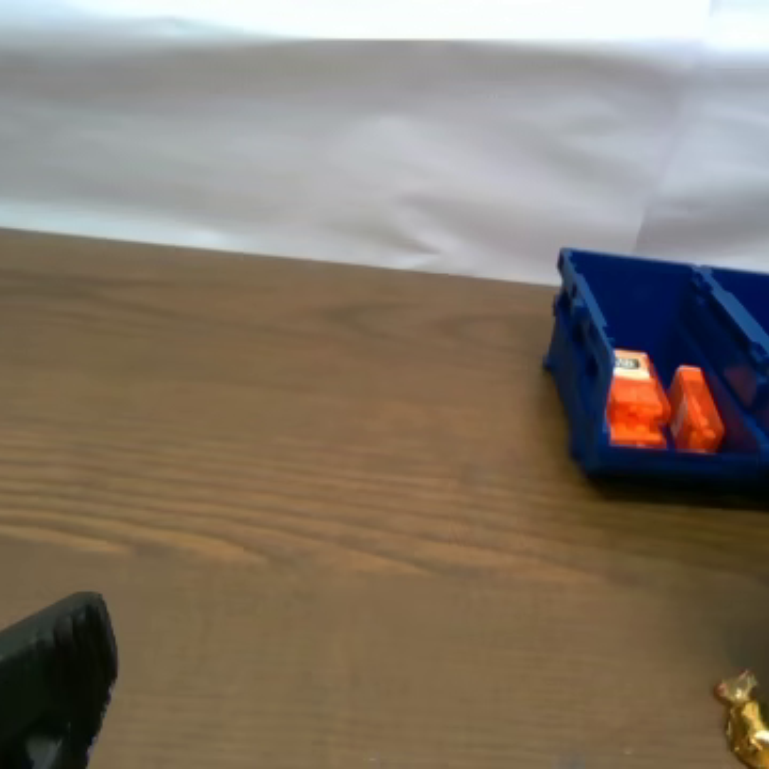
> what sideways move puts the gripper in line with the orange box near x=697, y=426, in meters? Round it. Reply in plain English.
The arm's lateral step to align the jaws with the orange box near x=697, y=426 is 0.14 m to the right.
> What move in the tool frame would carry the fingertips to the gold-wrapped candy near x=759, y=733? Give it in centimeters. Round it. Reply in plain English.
Using the gripper's own axes, the move from the fingertips to the gold-wrapped candy near x=759, y=733 is 12 cm to the right, 17 cm down and 12 cm forward.
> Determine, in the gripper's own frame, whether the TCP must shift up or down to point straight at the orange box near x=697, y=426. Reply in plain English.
In the gripper frame, the vertical direction toward the orange box near x=697, y=426 is down.
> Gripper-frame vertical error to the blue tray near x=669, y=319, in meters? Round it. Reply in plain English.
The gripper's vertical error to the blue tray near x=669, y=319, expressed in its own frame, is 0.11 m down.
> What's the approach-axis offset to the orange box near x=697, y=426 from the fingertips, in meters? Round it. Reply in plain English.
Moving straight along its axis, the tool tip reaches the level of the orange box near x=697, y=426 after 0.30 m.
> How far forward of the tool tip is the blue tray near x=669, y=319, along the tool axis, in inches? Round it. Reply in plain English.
Moving straight along its axis, the tool tip reaches the level of the blue tray near x=669, y=319 after 16 in.
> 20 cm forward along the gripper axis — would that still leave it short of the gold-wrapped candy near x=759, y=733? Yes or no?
no
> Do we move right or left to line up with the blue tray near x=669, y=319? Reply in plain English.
The side of the gripper that the blue tray near x=669, y=319 is on is the right.
